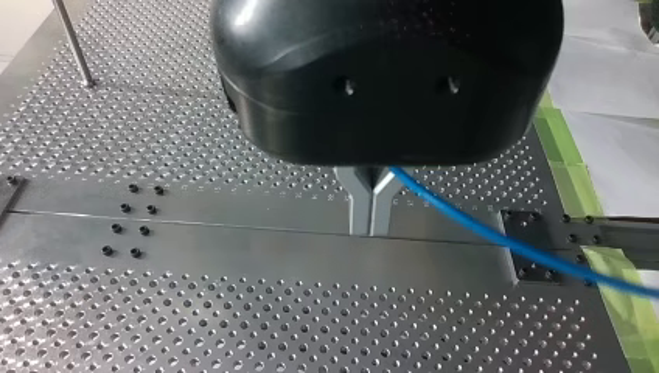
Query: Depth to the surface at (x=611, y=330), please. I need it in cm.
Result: 49.4
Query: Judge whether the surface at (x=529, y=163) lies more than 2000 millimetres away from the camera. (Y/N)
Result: N
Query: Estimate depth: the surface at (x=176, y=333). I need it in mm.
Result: 460
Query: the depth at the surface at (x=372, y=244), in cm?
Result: 54.3
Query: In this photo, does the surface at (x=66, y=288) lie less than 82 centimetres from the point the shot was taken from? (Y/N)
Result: Y
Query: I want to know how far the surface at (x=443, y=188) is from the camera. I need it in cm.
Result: 60.6
